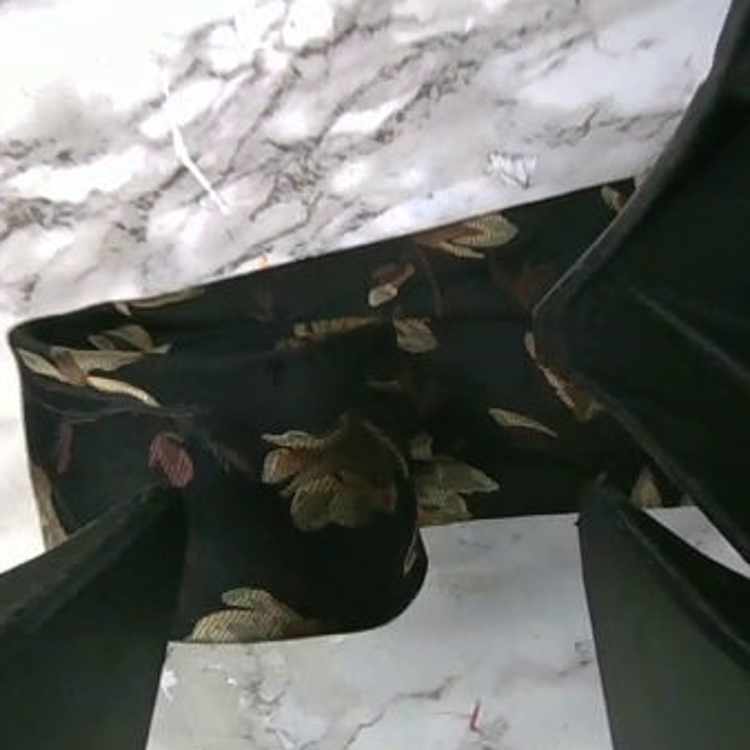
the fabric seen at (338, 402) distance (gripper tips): 20 millimeters
